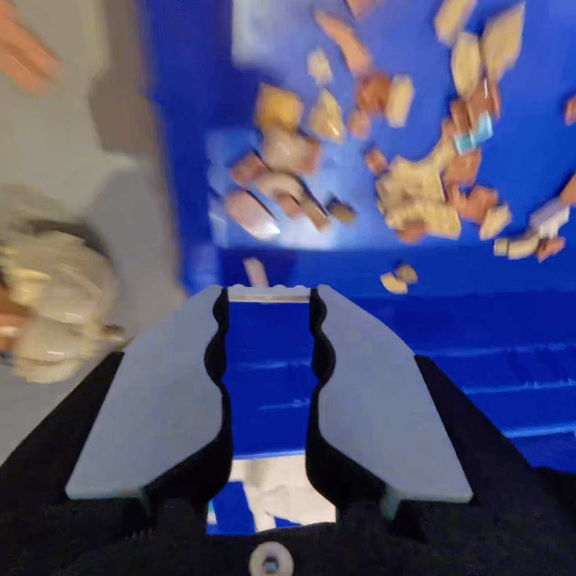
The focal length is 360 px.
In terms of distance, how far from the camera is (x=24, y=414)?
27.7 cm

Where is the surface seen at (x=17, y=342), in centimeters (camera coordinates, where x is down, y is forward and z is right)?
(2.7, 16.4, -12.9)

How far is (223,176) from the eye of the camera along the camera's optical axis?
0.184m

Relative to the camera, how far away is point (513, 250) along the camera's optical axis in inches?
9.24

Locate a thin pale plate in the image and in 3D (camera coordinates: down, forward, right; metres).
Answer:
(268,293), at (0.003, 0.137, -0.008)

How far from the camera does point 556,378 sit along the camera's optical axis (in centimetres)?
22.3

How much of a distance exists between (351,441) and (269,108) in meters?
0.147

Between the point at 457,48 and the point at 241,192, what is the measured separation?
11.0cm

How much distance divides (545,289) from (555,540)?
27.0 centimetres

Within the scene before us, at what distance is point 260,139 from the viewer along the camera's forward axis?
177 millimetres

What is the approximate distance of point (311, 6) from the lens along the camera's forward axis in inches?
5.85

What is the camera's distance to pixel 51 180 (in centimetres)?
17.4

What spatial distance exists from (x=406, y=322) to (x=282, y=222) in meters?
0.107

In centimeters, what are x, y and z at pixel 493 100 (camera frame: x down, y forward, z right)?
(-8.3, 17.7, 9.2)

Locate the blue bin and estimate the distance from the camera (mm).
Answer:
[446, 351], 227 mm

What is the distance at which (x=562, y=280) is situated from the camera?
0.276 metres
